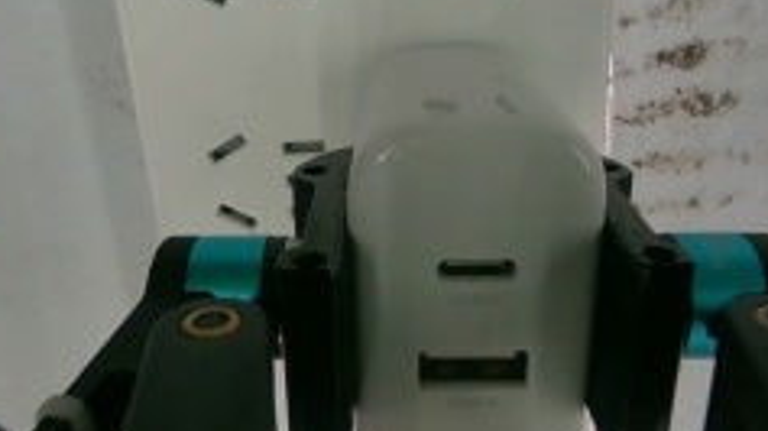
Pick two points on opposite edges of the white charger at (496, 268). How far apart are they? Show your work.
Real size ≈ 2.8 cm
Endpoints: (358, 268), (594, 268)
Size in pixels = 594 − 358 = 236 px
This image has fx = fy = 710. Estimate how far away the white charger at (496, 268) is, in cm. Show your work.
Distance from the camera = focal length × real size ÷ size in pixels = 710 × 2.8 ÷ 236 = 8.4 cm
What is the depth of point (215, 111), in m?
0.128
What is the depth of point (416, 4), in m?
0.119
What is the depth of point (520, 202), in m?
0.081
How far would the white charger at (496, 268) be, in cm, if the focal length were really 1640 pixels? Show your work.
Distance from the camera = focal length × real size ÷ size in pixels = 1640 × 2.8 ÷ 236 = 19.5 cm
